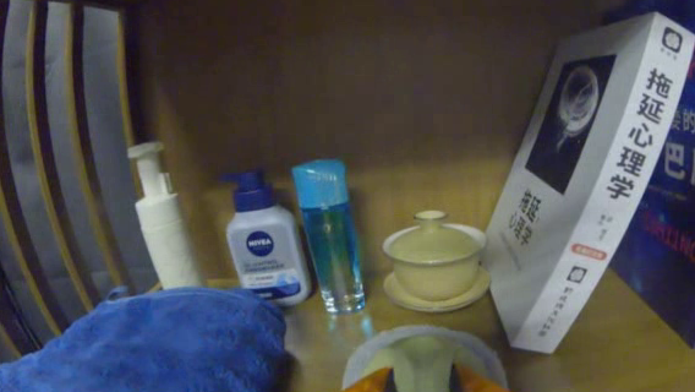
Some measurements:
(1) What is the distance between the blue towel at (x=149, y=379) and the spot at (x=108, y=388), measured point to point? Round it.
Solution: The distance separating the blue towel at (x=149, y=379) and the spot at (x=108, y=388) is roughly 3 centimetres.
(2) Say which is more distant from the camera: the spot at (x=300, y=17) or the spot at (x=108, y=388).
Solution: Between the spot at (x=108, y=388) and the spot at (x=300, y=17), the one that lies farther from the camera is the spot at (x=300, y=17).
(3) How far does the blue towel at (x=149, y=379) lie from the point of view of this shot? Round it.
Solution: Measured from the camera, the blue towel at (x=149, y=379) is 17 centimetres away.
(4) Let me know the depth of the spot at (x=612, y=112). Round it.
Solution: Relative to the camera, the spot at (x=612, y=112) sits at a depth of 18 centimetres.
